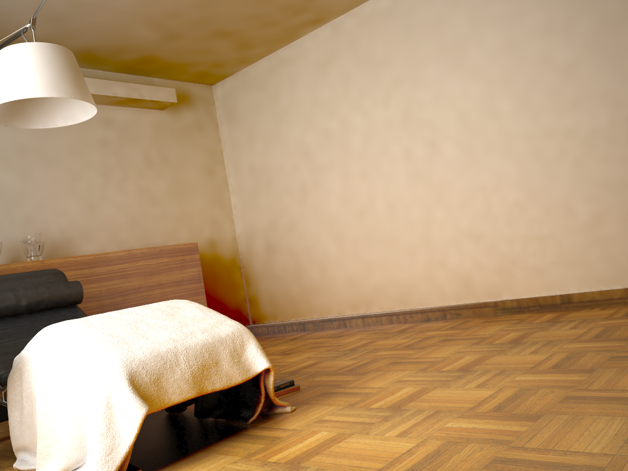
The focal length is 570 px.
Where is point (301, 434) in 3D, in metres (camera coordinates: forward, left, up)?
(2.01, 0.04, -0.67)

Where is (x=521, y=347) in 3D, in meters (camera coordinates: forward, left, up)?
(2.73, -0.97, -0.52)

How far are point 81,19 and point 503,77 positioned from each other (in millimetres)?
2873

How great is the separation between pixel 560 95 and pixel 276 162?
2521mm

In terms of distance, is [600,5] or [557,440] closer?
[557,440]

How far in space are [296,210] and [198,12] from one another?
6.02 feet

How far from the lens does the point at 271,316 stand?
5.35m

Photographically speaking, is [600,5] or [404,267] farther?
[404,267]

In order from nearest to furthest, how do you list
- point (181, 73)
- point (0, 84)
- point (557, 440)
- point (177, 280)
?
point (557, 440)
point (0, 84)
point (177, 280)
point (181, 73)

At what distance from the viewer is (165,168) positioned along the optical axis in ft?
16.8

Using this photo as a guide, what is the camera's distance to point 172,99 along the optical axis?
16.4ft

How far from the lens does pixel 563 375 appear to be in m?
2.12

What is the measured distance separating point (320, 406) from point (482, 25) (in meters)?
2.73

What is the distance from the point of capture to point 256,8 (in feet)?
13.5

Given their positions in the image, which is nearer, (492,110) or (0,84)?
(0,84)

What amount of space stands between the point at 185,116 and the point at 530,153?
3.18 meters

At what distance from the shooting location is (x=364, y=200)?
452 cm

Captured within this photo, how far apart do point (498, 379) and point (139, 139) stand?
3.78 metres

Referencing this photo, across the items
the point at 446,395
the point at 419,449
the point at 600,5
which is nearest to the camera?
the point at 419,449

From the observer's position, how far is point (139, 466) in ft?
6.55

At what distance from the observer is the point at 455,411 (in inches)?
76.3

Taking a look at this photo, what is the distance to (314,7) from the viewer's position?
4.27 meters

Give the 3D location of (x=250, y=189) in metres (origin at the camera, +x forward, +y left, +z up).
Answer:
(5.40, 0.59, 0.43)
